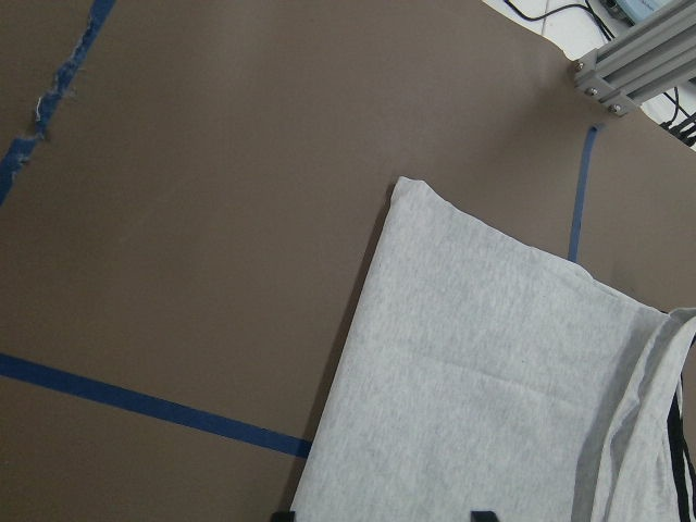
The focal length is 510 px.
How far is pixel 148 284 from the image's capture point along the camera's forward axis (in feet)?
0.94

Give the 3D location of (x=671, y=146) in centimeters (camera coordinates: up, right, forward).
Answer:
(12.4, 34.1, 53.2)

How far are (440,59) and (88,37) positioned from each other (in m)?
0.26

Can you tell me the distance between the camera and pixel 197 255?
0.988ft

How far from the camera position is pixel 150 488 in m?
0.27

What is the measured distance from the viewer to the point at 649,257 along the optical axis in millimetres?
480

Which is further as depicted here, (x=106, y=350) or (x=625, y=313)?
(x=625, y=313)

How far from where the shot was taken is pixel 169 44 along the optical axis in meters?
0.32

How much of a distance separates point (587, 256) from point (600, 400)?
0.12 metres

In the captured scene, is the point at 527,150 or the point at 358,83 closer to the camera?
the point at 358,83

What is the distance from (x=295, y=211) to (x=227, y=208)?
0.04 meters

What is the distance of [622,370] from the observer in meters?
0.43

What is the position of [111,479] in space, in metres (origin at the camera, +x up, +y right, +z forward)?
(-0.111, -0.122, 0.260)

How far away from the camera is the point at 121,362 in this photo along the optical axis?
0.27 meters

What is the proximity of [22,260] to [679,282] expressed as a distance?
1.785ft

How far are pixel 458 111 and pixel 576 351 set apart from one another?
22.0 centimetres

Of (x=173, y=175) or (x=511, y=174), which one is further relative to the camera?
(x=511, y=174)

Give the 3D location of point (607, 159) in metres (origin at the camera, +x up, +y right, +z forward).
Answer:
(0.100, 0.247, 0.483)

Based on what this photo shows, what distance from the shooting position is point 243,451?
0.952ft

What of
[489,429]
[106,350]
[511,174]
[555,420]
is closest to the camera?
[106,350]

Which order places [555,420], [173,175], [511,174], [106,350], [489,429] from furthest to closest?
[511,174], [555,420], [489,429], [173,175], [106,350]

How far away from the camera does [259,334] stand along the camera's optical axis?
0.31 metres

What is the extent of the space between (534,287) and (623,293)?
0.11 meters
